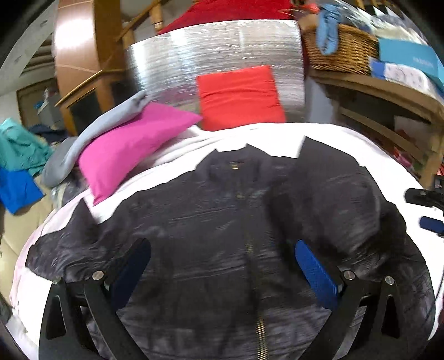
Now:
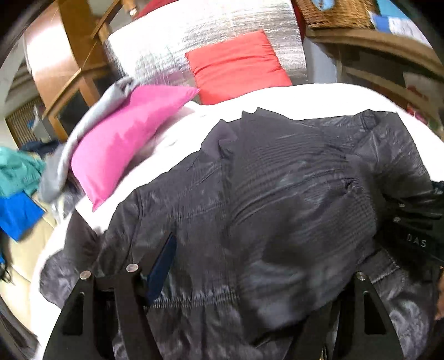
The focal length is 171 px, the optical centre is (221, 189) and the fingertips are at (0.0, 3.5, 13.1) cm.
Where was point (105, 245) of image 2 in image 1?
[107, 231]
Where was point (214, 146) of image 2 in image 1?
[205, 169]
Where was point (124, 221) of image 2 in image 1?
[125, 215]
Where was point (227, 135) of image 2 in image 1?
[217, 162]
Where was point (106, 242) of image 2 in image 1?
[108, 229]
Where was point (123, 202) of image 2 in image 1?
[126, 200]
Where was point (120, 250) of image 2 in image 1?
[119, 236]
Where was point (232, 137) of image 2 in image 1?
[221, 164]
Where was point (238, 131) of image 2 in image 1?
[227, 160]
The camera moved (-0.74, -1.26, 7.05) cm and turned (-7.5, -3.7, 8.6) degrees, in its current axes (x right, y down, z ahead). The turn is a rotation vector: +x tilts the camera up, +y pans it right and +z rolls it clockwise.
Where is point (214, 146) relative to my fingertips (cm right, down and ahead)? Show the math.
Match in image 1: (205, 169)
Lens distortion: small
Corrected for the turn = (205, 169) rotated by (7.5, 3.7, -8.6) degrees = (211, 148)
Parallax in x = 211 - 214 = -3 px, too small to triangulate
Depth by eye: about 28.1 cm
Right of the camera: about -1.1 cm
Down from the camera: about -7.3 cm
Offset = (right, down, depth) - fingertips = (-1.1, -7.3, 28.1) - (0.0, 3.5, 13.1) = (-1.1, -10.8, 15.0) cm
Between the fingers? no
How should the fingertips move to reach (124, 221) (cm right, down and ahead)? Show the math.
Match in image 1: (125, 215)
Lens distortion: noticeable, but triangulation still works here
Corrected for the turn = (125, 215) rotated by (7.5, 3.7, -8.6) degrees = (143, 205)
Parallax in x = 143 - 124 = 19 px
Pixels from centre = 143 - 221 = -78 px
Depth = (focal length * move right - pixels from centre * move ahead) / parallax = (171 * (-0.74) - (-78) * 7.05) / 19 = (-126.54 - (-549.9)) / 19 = 423.36 / 19 = 22.3 cm
Right of the camera: about -14.6 cm
Down from the camera: about 4.8 cm
Offset = (right, down, depth) - fingertips = (-14.6, 4.8, 22.3) - (0.0, 3.5, 13.1) = (-14.6, 1.3, 9.2) cm
Between the fingers? no
